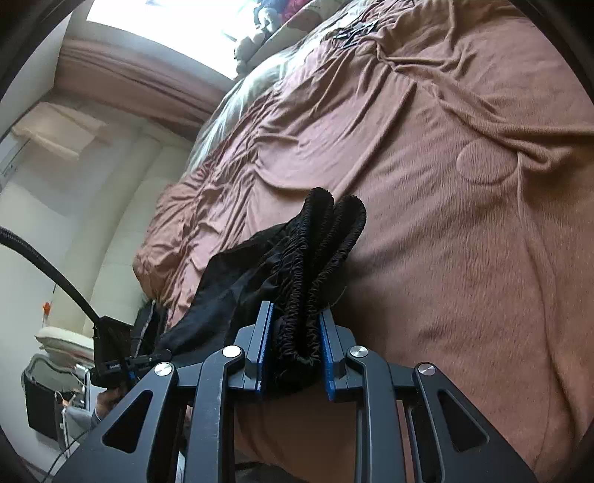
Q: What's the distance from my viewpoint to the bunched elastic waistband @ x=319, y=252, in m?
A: 0.128
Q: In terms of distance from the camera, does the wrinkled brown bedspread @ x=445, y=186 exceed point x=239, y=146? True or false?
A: False
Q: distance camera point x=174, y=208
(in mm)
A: 1004
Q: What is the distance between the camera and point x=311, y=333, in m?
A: 0.098
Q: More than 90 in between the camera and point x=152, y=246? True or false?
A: False
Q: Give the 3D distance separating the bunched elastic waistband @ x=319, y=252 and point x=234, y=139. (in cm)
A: 83.4
